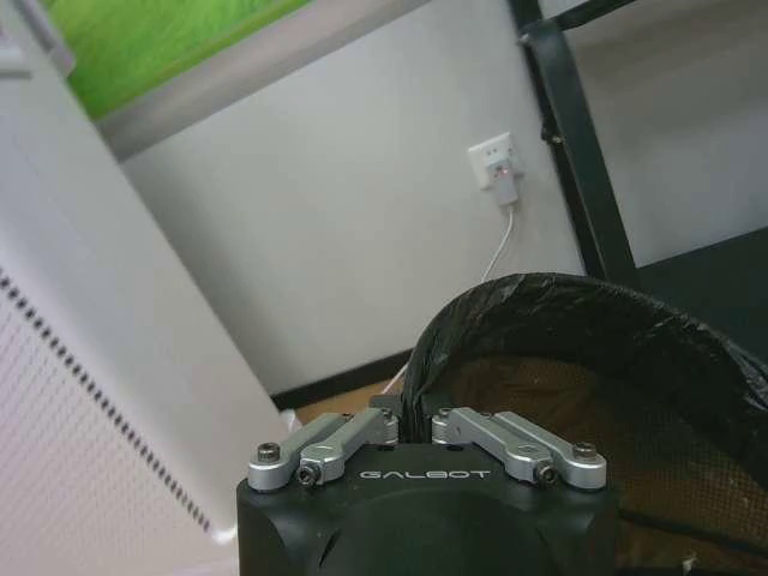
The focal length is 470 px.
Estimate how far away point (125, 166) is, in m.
0.948
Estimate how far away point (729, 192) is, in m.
0.904
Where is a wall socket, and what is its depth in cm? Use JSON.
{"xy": [497, 149], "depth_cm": 88.5}
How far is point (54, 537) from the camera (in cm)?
70.0
